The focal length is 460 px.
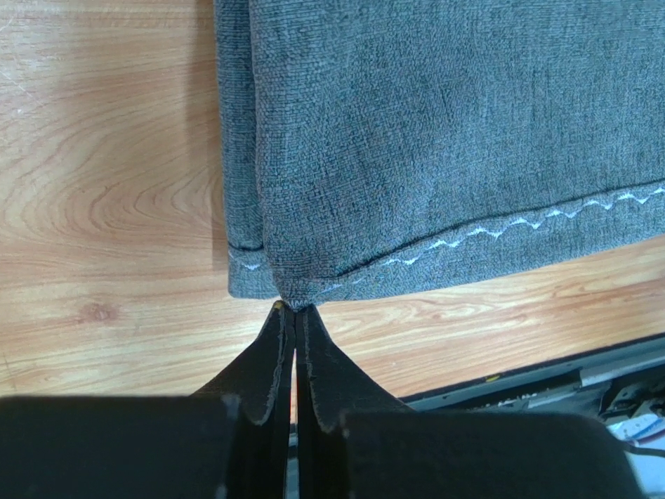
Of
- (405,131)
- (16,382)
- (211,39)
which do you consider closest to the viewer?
(211,39)

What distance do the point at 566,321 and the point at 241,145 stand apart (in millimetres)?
287

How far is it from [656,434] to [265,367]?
63.0 centimetres

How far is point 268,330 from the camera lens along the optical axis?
4.49 inches

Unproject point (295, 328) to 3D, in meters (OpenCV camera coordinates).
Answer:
(-0.010, 0.020, 0.117)

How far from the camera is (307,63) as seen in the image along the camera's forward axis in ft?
0.473

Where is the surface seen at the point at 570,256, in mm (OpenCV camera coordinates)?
(109, 3, 218)

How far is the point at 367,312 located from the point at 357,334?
0.016 m

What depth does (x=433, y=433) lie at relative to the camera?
0.032 m

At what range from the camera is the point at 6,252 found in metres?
0.158

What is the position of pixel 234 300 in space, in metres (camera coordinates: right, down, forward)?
(-0.047, 0.024, 0.212)

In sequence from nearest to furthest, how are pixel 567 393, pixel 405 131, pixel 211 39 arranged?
pixel 211 39 < pixel 405 131 < pixel 567 393

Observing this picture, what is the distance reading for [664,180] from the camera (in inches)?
8.80

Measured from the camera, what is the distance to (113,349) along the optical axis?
0.661 ft

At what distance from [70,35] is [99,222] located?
0.213 ft

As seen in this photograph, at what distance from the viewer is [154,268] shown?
186 millimetres

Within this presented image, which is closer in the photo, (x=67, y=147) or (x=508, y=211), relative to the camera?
(x=67, y=147)

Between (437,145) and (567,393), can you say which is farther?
(567,393)

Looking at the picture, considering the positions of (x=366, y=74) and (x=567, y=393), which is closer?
(x=366, y=74)

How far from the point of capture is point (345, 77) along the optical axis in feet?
0.504

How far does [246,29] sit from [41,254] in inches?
4.38

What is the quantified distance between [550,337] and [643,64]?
0.203 m

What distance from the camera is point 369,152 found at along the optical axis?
0.541ft
